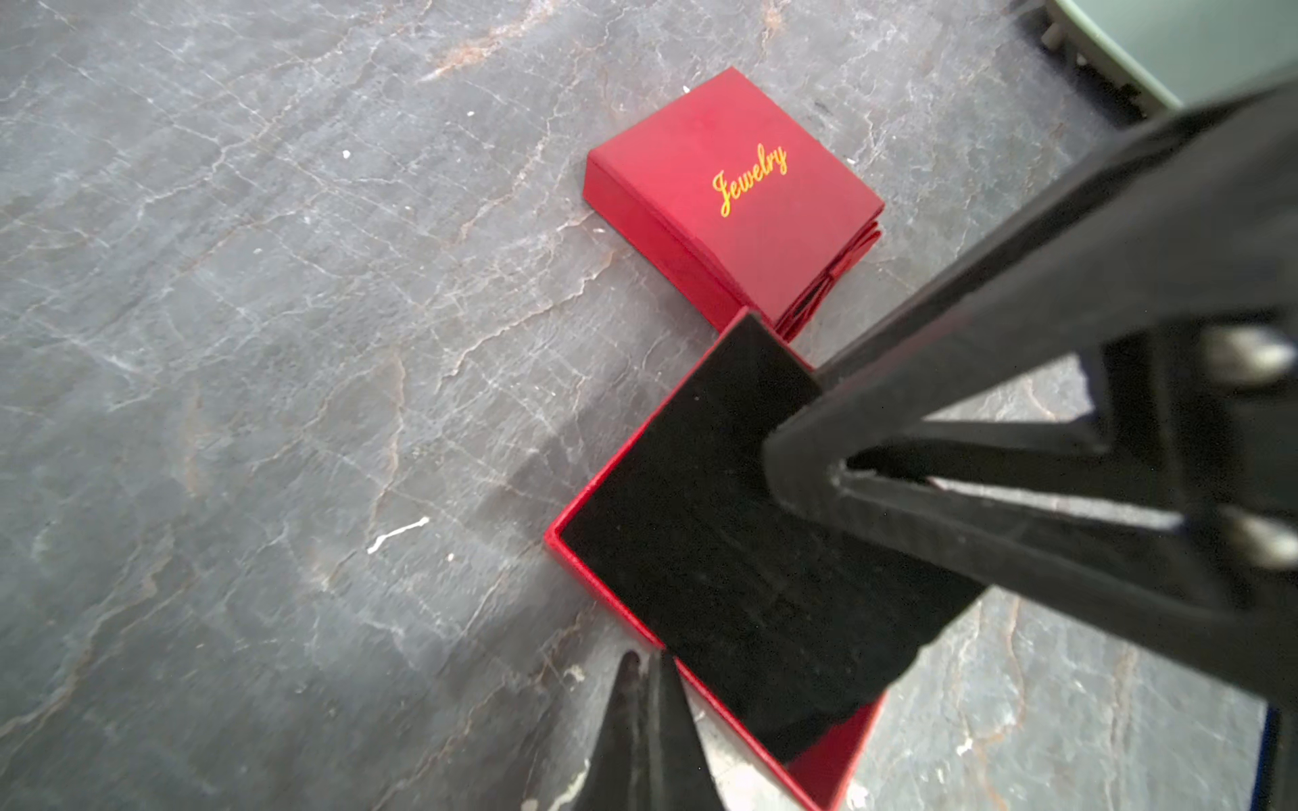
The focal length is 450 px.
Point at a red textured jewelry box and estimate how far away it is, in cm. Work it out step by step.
Pixel: (727, 195)
Opposite edges: (646, 119), (827, 291)
Size in the image = √((827 − 646)² + (291 − 119)²) = 250 px
Actual size ≈ 8.8 cm
Depth = focal length × actual size ÷ size in the image = 450 × 8.8 ÷ 250 = 15.8 cm
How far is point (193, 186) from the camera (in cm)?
13.9
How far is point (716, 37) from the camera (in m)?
0.226
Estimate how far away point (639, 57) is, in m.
0.208
